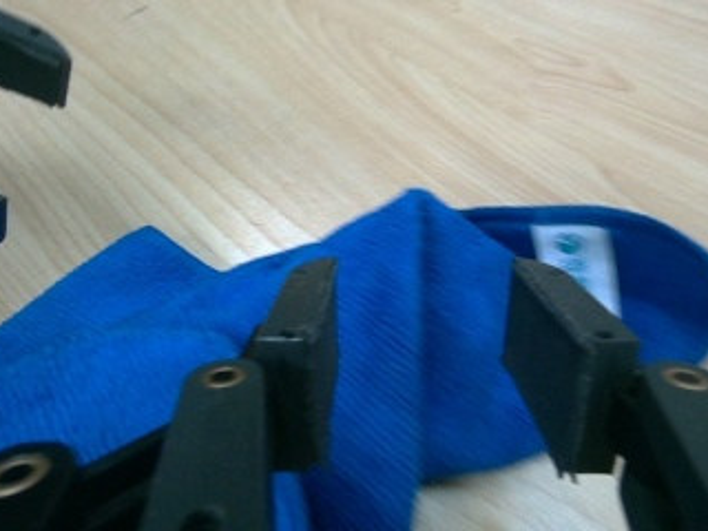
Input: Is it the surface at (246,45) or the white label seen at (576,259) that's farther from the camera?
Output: That would be the surface at (246,45).
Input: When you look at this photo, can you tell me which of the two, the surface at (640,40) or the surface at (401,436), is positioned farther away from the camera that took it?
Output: The surface at (640,40).
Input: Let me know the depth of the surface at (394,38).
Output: Its depth is about 24.7cm.
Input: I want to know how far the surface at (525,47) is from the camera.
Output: The camera is 23.2cm from the surface at (525,47).
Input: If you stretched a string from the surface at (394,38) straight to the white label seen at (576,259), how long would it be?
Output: Looks like 16.2cm.
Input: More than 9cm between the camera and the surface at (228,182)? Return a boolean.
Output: True
